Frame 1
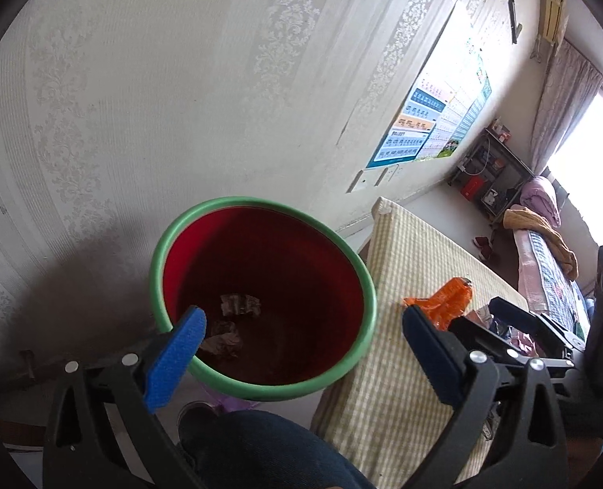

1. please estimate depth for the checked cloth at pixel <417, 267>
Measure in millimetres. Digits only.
380
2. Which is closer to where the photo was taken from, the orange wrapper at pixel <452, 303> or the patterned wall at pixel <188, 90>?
patterned wall
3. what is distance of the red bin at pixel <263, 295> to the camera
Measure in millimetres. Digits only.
442
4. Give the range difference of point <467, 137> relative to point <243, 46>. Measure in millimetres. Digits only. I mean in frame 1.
1135
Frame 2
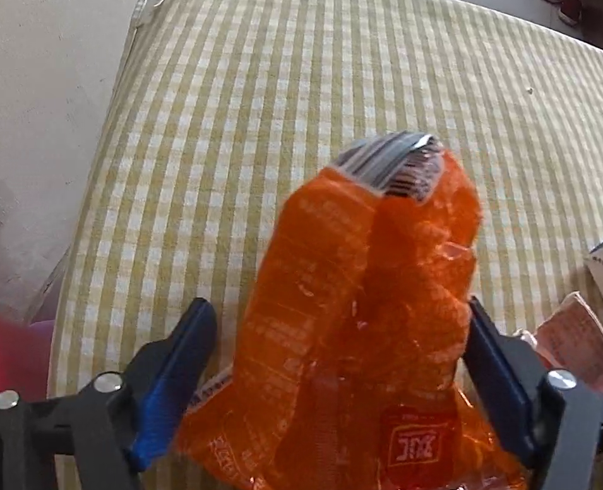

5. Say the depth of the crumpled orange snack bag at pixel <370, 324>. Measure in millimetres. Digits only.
89
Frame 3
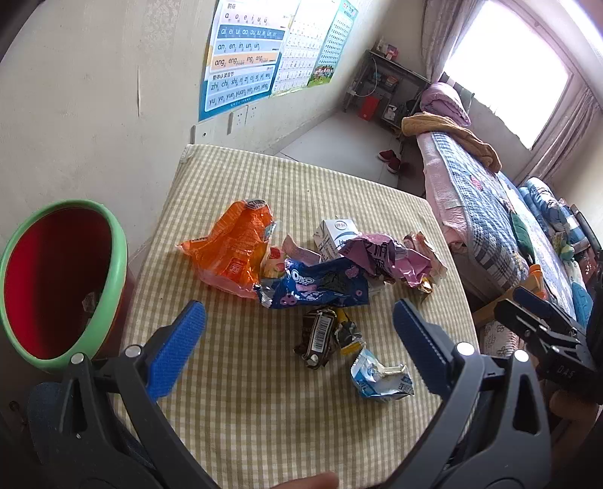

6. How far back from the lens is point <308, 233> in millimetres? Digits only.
342
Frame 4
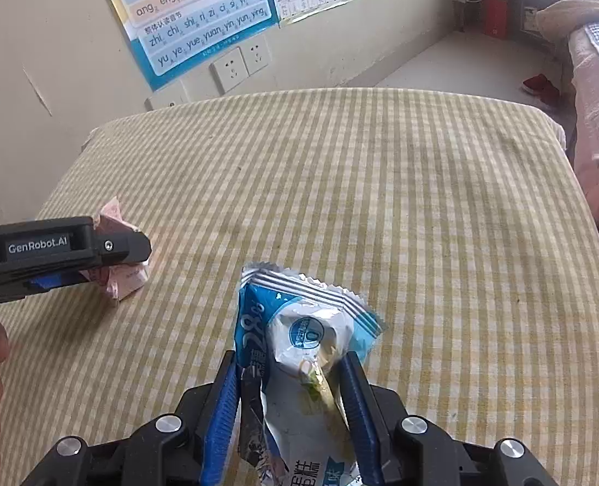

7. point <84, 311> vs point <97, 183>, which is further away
point <97, 183>
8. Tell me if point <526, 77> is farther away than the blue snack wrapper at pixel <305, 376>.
yes
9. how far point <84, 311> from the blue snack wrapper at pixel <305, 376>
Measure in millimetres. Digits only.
190
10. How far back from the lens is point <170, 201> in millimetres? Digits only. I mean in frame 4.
255
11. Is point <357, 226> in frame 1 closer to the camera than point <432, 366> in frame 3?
no
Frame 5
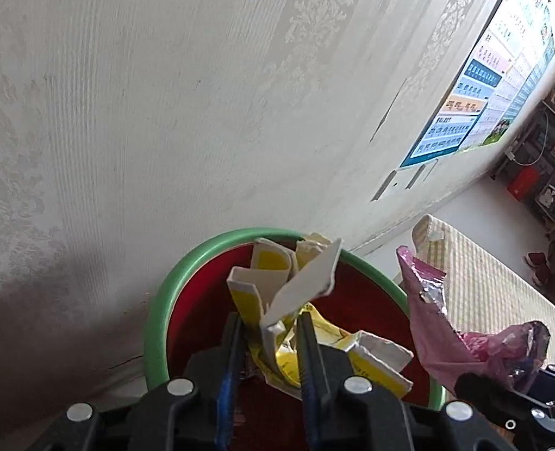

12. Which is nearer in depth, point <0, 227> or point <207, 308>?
point <0, 227>
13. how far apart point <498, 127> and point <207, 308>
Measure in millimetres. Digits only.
1427
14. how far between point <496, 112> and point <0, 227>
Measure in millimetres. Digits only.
1280
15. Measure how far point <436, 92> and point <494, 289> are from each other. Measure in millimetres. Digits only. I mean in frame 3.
1855
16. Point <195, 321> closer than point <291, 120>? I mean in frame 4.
yes
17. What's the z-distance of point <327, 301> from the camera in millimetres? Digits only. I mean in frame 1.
351
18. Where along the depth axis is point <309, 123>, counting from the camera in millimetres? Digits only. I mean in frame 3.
1472
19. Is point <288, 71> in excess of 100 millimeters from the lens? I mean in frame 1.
yes
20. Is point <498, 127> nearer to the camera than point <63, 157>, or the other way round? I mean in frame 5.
point <63, 157>
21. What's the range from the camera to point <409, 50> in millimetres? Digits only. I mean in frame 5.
366
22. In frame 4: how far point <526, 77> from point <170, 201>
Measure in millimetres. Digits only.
1706
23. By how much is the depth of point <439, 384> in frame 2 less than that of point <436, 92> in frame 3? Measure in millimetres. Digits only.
1409
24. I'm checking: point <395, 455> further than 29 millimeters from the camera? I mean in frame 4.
yes
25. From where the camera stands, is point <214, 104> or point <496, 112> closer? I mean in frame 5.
point <214, 104>
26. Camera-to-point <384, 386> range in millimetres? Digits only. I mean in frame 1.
234
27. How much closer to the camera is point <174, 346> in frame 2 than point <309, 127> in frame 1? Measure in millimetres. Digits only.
302
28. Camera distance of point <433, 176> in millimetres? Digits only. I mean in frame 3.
767
